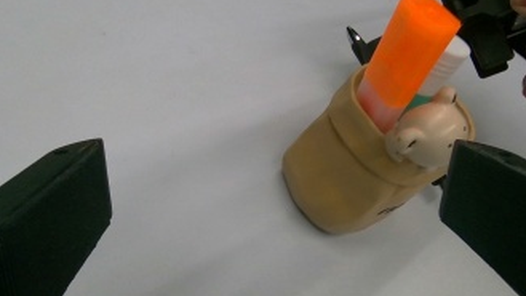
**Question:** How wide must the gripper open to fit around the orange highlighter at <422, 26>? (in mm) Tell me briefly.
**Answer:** 22 mm or so.

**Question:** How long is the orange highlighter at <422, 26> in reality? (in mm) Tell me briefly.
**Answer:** Looks like 51 mm.

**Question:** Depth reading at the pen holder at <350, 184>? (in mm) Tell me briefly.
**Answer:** That's 176 mm.

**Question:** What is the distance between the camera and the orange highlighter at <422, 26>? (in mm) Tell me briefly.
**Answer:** It's 122 mm away.

